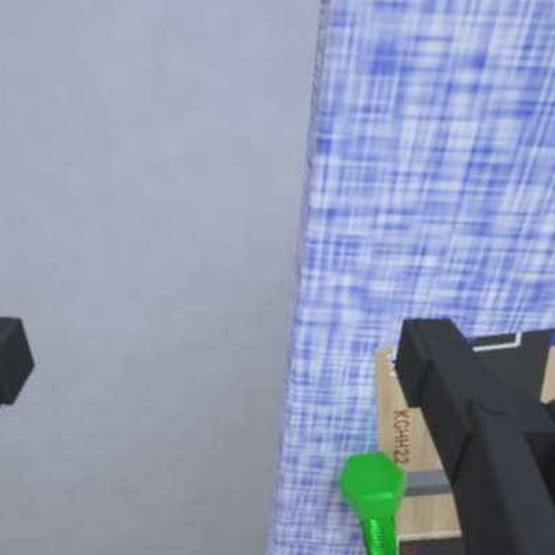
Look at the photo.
Given the gripper's current pointing direction, how far ahead of the fingertips is the bolt near 374,501? Give it in cm. No need to be exact.
4 centimetres
How far apart sideways are the gripper tips and the bolt near 374,501, and in what direction? Give it in cm. No need to be exact.
6 centimetres to the right
